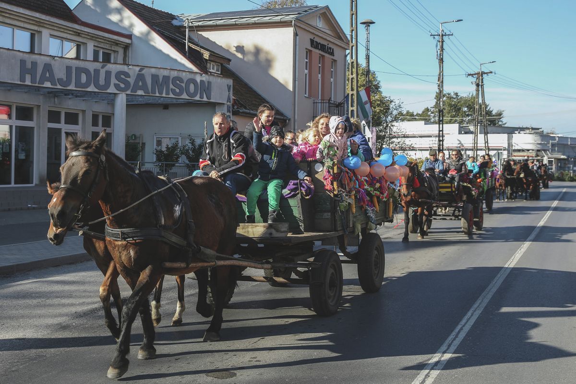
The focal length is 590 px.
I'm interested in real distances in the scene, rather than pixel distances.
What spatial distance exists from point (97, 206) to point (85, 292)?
3.47 metres

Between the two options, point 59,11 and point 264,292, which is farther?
point 59,11

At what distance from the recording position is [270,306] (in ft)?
25.4

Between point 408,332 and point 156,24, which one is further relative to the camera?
point 156,24

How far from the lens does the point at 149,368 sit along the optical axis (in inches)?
207

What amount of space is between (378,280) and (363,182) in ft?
4.81

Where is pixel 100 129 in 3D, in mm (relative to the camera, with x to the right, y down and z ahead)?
(-7652, -2538, 24125)

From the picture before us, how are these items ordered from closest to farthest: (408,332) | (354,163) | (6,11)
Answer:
(408,332) → (354,163) → (6,11)

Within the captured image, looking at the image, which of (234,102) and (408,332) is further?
(234,102)

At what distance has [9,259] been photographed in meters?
10.1

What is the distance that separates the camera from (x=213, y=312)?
6.88 metres

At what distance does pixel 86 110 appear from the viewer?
22969mm

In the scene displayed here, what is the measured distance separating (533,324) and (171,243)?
170 inches

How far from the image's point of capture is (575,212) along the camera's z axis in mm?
24938

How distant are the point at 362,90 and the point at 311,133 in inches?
481

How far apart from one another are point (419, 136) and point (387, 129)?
48.3 meters

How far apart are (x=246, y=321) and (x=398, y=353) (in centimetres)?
201

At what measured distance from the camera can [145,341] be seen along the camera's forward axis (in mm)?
5449

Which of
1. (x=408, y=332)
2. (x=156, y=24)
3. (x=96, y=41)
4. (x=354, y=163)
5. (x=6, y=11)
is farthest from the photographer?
(x=156, y=24)

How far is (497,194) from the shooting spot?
115ft

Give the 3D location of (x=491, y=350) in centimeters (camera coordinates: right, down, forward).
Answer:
(201, 156, 582)

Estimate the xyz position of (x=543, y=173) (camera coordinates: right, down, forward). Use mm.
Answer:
(20155, -1460, 46688)

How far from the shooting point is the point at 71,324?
672 centimetres
